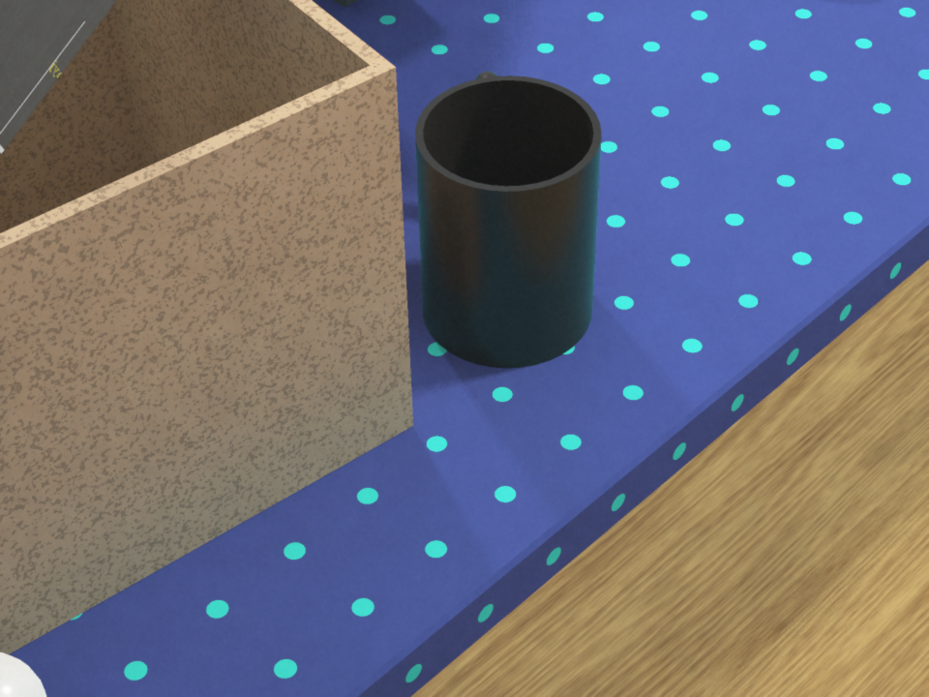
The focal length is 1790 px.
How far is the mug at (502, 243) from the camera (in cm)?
70.7
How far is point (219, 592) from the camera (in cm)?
64.1
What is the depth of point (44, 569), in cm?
60.9
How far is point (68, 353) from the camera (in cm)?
55.8
